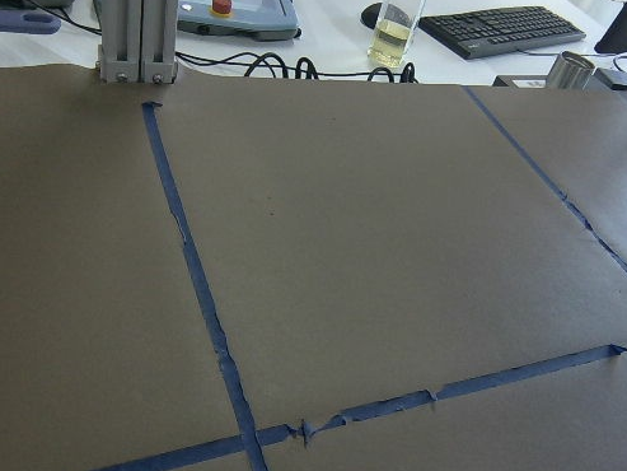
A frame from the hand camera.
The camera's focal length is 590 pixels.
(1) Can you tell how far the point at column 433, row 430 is from the camera? A rough figure will do.
Solution: 37 centimeters
(2) Let me know the depth of the point at column 82, row 432. A rough figure will do.
Solution: 33 centimeters
(3) The keyboard at column 511, row 28 and the bottle at column 397, row 9: which is further from the camera?
Solution: the keyboard
(4) Report the depth value at the point at column 504, row 411. A rough figure will do.
Solution: 40 centimeters
(5) distance from the bottle at column 397, row 9 to the keyboard at column 511, row 28? A rough figure will do.
Solution: 37 centimeters
